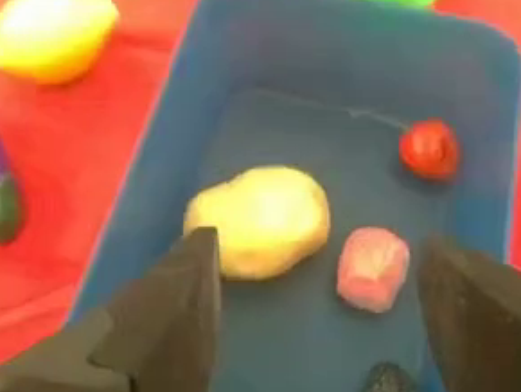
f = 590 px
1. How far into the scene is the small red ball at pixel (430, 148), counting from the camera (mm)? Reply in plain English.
From where the picture was taken, the small red ball at pixel (430, 148) is about 251 mm away.
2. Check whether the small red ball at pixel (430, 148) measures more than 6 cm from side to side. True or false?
false
